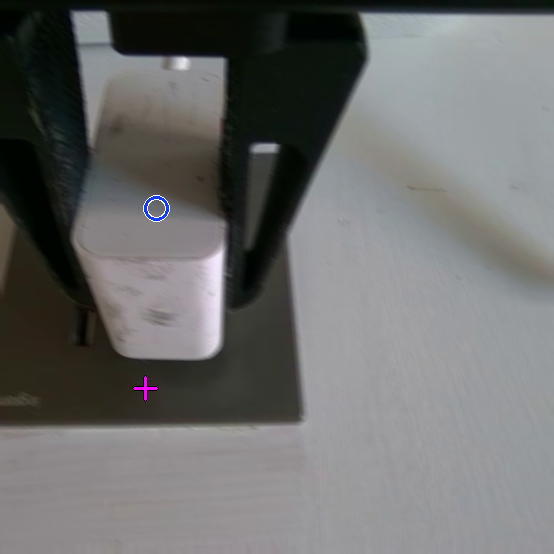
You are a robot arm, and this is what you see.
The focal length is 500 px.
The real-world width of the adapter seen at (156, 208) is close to 0.029 meters.
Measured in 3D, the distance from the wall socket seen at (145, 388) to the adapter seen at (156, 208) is 0.064 meters.
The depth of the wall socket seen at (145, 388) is 0.143 meters.
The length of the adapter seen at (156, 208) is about 0.070 meters.
